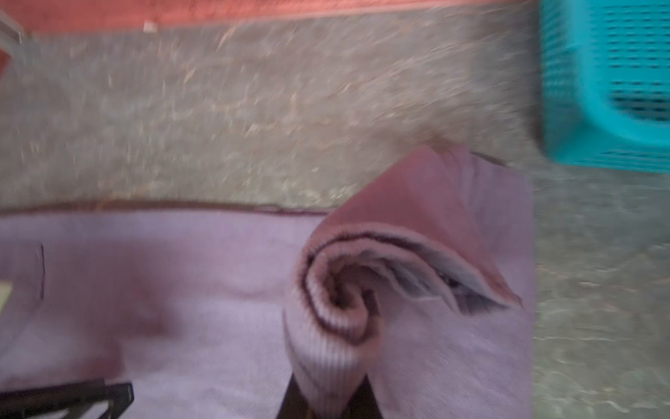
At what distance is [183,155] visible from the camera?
0.320 m

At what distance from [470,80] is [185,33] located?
406 mm

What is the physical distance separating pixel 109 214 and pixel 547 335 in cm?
47.8

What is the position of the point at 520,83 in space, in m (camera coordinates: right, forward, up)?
(0.197, 0.280, 0.126)

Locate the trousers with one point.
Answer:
(329,329)

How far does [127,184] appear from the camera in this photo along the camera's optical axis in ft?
1.050

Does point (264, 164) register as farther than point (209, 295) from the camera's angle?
Yes

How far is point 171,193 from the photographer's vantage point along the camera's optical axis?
307 mm

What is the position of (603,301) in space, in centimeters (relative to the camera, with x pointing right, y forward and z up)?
(22.0, 22.4, -7.1)

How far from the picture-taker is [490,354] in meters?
0.222

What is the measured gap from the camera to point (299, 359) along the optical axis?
6.9cm

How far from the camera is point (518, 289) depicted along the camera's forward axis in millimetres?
227

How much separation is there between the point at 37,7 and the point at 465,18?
679 millimetres

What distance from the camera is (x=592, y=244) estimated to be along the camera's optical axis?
234mm

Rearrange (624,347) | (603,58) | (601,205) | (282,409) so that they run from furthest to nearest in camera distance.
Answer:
1. (603,58)
2. (601,205)
3. (624,347)
4. (282,409)

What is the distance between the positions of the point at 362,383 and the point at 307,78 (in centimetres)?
32.5

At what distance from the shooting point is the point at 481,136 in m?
0.272

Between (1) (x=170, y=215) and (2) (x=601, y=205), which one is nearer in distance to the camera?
(2) (x=601, y=205)
